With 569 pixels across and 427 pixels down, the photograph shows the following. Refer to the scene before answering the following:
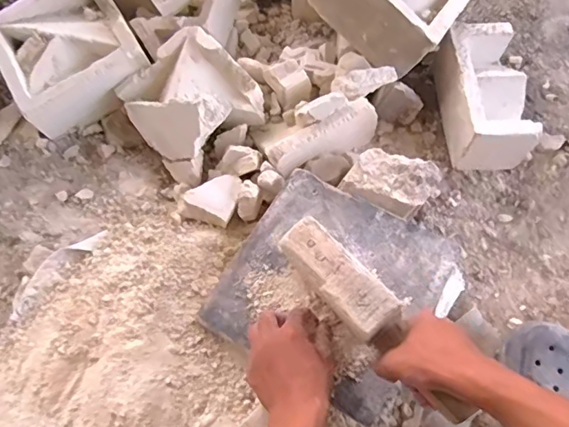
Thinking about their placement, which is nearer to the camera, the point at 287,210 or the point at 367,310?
the point at 367,310

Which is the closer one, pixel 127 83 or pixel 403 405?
pixel 403 405

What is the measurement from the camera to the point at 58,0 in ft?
2.645

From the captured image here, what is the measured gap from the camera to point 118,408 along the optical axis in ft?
1.849

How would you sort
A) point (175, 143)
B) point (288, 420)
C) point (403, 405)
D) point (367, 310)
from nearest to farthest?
1. point (288, 420)
2. point (367, 310)
3. point (403, 405)
4. point (175, 143)

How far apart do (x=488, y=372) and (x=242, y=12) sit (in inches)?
28.35

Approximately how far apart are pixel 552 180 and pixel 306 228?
0.440 meters

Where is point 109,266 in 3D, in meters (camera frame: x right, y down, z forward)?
(-0.230, 0.069, 0.670)

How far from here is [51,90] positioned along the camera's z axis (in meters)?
0.735

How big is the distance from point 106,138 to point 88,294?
282mm

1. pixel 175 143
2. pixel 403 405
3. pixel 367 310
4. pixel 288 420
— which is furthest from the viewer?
pixel 175 143

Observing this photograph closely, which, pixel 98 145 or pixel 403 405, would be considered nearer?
pixel 403 405

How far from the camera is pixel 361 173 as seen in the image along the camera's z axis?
2.252ft

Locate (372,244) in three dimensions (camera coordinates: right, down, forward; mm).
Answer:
(112, 40, 653)

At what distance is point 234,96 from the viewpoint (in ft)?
2.439

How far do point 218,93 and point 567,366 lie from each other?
0.566m

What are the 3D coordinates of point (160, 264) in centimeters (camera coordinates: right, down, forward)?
(-16.0, 6.7, 66.2)

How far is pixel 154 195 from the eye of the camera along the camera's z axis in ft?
2.486

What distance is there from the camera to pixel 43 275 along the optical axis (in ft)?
2.256

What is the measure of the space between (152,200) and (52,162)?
7.25 inches

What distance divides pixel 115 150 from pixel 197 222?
7.97 inches

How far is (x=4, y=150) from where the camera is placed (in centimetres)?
80.2

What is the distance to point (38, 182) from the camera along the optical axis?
0.780m
